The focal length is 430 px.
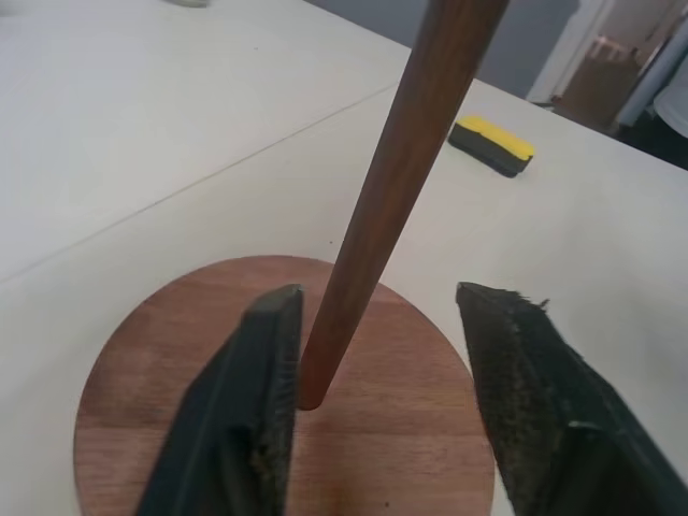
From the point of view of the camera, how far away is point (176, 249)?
195 mm

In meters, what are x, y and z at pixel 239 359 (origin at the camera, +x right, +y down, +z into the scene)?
(-0.017, 0.016, 0.069)

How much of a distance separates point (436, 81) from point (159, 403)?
0.121 metres

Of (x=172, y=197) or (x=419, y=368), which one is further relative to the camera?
(x=172, y=197)

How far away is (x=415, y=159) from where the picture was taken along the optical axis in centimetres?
8.5

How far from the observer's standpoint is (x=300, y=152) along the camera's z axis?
0.954 ft

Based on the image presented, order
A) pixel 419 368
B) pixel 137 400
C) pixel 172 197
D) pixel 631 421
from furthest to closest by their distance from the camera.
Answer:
pixel 172 197 > pixel 419 368 > pixel 137 400 > pixel 631 421

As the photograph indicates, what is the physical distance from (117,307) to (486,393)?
141 mm

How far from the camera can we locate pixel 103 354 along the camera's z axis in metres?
0.140

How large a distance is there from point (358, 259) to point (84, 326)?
0.377 ft

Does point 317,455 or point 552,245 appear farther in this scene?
point 552,245

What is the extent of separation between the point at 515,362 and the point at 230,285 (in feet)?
0.421

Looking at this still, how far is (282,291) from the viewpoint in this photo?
101 millimetres

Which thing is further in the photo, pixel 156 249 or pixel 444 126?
pixel 156 249

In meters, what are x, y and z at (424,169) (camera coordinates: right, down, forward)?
(0.016, -0.019, 0.087)

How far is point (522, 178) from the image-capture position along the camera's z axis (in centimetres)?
36.0

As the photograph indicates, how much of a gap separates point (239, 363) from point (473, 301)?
0.053 metres

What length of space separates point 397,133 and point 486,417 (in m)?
0.059

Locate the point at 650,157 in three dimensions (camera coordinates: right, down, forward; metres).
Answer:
(0.361, -0.120, 0.492)

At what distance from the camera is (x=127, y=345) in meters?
0.144

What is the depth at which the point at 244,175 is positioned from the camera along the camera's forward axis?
25.3 cm

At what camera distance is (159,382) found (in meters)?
0.137

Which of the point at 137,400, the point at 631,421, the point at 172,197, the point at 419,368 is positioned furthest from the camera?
the point at 172,197
